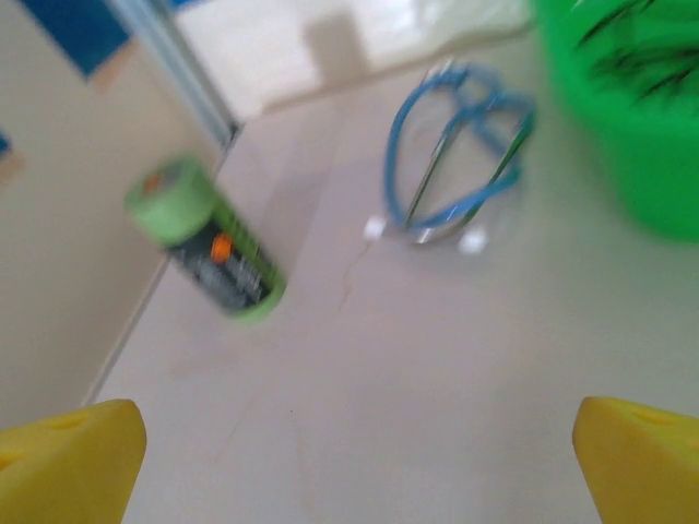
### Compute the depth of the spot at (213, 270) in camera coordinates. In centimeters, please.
Roughly 25.8 centimeters.

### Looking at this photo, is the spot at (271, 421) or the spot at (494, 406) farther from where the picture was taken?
The spot at (271, 421) is the more distant one.

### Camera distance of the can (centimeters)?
24.6 centimeters from the camera.

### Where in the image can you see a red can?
I'd need a view that shows the red can, and this one doesn't.

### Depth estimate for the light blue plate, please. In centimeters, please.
I can't see the light blue plate here.

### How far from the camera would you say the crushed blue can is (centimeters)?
This photo doesn't show any crushed blue can.

